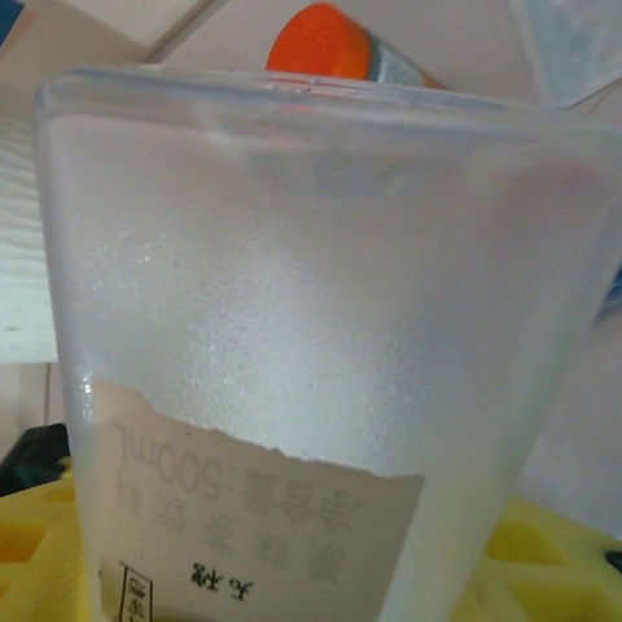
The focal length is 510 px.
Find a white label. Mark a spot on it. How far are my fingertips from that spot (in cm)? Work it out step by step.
Where the fingertips would meet: at (253, 493), depth ≈ 9.4 cm
White label: at (241, 531), depth ≈ 4.9 cm
Forward = object depth - fingertip depth = 4.9 - 9.4 = -4.5 cm
Right of the fingertips ≈ -0.2 cm
Down from the fingertips ≈ -1.2 cm
Straight-line distance = √(forward² + right² + down²) = √((-4.5)² + (-0.2)² + (-1.2)²) = 4.7 cm
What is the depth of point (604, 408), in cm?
22.2
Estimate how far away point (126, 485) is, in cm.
5.3
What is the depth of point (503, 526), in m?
0.067
